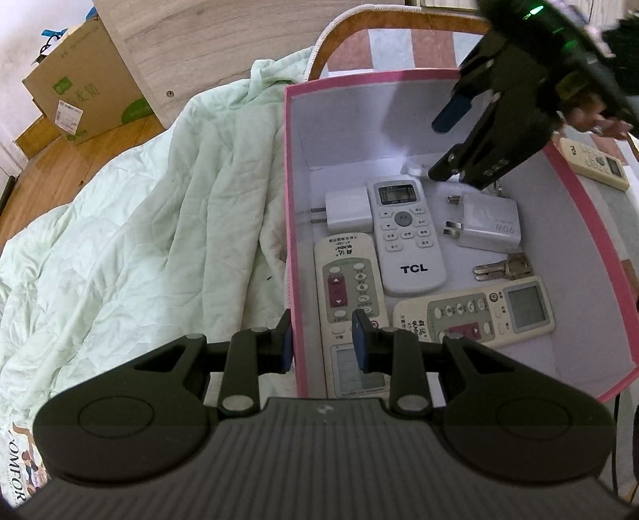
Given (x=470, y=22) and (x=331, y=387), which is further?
(x=470, y=22)

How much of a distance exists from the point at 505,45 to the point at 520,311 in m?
0.203

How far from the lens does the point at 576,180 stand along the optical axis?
14.8cm

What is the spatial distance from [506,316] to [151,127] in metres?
0.639

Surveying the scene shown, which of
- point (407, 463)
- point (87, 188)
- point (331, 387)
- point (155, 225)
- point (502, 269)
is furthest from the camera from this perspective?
point (87, 188)

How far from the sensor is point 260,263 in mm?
285

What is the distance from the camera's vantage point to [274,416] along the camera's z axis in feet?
0.181

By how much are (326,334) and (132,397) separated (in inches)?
6.88

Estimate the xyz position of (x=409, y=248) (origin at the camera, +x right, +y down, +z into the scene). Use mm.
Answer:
(72, -4, 243)

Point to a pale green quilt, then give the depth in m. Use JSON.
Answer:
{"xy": [139, 208], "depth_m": 0.307}

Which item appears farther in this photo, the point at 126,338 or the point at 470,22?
the point at 470,22

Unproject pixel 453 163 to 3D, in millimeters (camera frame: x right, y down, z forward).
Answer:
(98, -68, 206)

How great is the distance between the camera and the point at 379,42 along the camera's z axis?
0.351 m

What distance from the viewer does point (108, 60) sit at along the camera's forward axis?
363 millimetres

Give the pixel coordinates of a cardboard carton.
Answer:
(83,80)

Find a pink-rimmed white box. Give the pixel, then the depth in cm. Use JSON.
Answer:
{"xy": [399, 76], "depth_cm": 22.6}

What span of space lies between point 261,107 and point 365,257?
0.860 feet

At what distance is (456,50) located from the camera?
350 mm

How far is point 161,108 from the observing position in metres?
0.421

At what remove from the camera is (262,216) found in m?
0.300

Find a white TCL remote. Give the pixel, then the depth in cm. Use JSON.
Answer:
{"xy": [407, 236], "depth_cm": 24.8}
